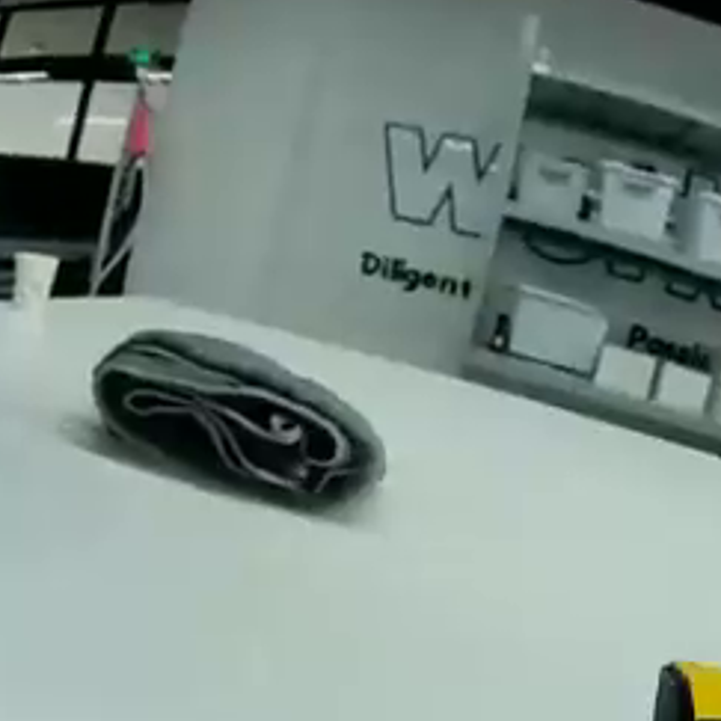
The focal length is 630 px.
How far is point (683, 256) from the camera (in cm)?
185.6
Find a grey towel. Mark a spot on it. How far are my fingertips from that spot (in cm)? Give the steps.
Where the fingertips would meet: pixel (329, 636), depth ~ 12.8 cm
Grey towel: pixel (221, 410), depth ~ 44.1 cm
Ahead = object depth - fingertip depth = 44.1 - 12.8 = 31.3 cm
Right of the fingertips ~ -5.1 cm
Down from the fingertips ~ -3.3 cm
Distance = sqrt(ahead**2 + right**2 + down**2) = sqrt(31.3**2 + (-5.1)**2 + (-3.3)**2) = 31.9 cm
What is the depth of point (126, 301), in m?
1.29
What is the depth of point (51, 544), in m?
0.32
